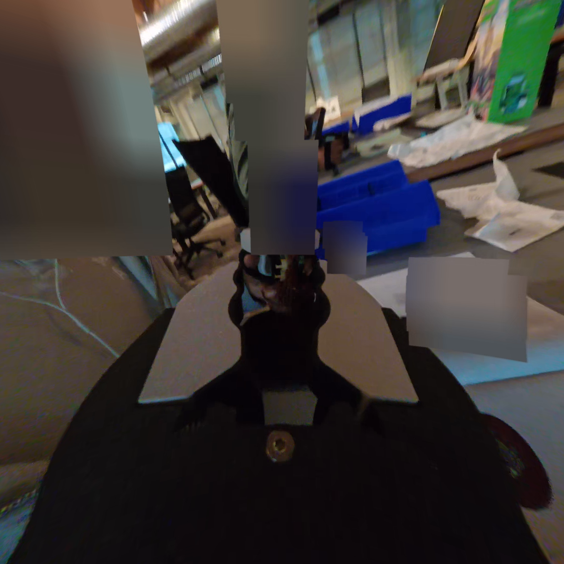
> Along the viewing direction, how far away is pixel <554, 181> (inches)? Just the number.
16.3
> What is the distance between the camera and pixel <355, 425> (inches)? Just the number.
2.5
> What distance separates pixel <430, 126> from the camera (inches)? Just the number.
36.1
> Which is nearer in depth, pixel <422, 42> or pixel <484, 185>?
pixel <484, 185>
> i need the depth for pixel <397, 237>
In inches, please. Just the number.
15.6
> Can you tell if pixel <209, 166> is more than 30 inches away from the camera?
yes
